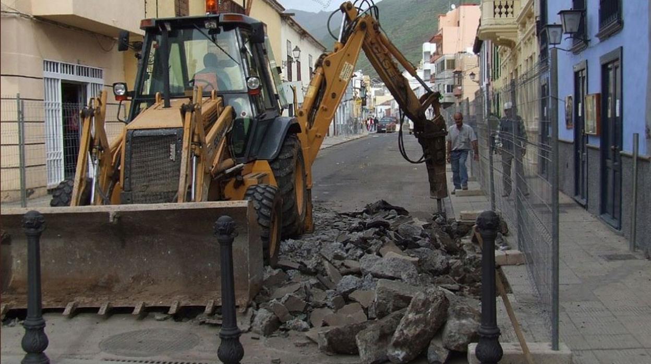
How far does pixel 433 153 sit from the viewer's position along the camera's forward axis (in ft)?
39.7

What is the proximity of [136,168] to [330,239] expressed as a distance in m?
3.22

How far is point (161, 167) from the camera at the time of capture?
703cm

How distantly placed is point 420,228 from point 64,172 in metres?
7.39

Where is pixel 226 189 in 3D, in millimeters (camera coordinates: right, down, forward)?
(-1086, 83, 7773)

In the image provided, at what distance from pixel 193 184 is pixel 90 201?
1087 millimetres

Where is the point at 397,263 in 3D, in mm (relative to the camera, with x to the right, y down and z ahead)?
(735, 825, 7234)

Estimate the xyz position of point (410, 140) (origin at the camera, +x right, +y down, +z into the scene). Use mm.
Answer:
(5903, -2870, 49250)

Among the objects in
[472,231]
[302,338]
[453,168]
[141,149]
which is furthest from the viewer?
[453,168]

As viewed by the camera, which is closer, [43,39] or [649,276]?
[649,276]

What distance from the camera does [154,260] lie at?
6215mm

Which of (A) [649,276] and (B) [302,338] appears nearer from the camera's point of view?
(B) [302,338]

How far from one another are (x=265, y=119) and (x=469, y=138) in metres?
7.11

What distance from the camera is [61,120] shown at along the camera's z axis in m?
13.9

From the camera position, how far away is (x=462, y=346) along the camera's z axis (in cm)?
501

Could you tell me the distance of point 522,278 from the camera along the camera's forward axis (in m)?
7.09

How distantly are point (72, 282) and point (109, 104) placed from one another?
37.7 feet

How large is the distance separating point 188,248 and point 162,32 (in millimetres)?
2919

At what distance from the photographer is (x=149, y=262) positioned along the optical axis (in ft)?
20.4

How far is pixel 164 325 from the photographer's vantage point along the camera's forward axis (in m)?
6.07

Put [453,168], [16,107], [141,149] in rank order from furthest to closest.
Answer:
[453,168] > [16,107] > [141,149]

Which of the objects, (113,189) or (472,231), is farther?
(472,231)

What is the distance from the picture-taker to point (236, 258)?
616cm
